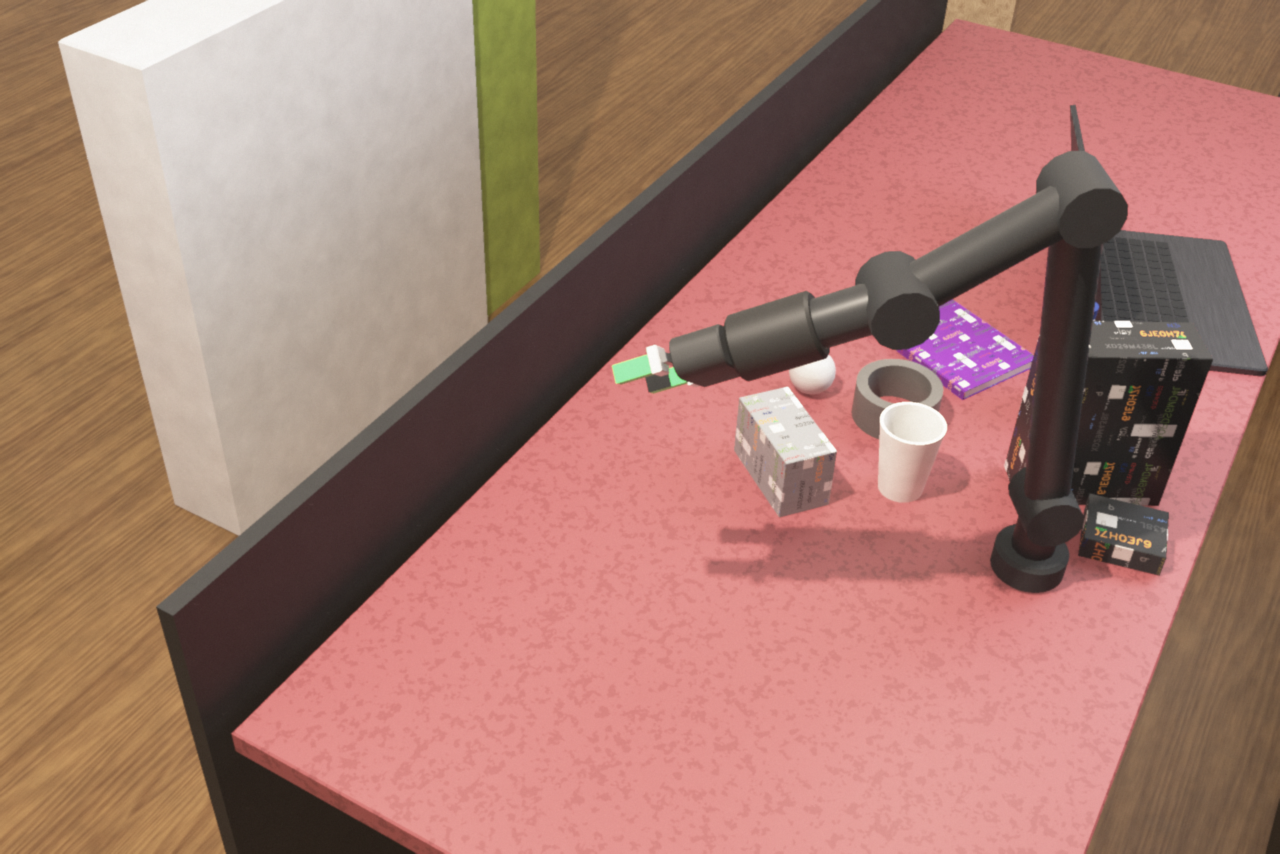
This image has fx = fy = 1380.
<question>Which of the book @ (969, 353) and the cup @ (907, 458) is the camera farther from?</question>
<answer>the book</answer>
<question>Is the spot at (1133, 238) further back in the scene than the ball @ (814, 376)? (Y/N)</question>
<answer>Y</answer>
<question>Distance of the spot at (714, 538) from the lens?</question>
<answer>5 feet</answer>
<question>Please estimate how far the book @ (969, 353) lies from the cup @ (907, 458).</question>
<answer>1 foot</answer>
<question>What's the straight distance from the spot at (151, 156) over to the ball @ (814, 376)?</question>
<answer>4 feet</answer>
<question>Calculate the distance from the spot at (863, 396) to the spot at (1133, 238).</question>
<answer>2 feet</answer>
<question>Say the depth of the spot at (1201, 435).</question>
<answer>5 feet</answer>
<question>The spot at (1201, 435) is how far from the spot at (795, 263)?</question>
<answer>2 feet</answer>
